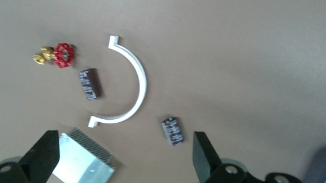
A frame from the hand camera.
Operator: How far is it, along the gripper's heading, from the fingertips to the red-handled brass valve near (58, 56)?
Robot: 28.5 cm
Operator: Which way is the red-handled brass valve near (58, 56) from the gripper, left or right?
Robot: left
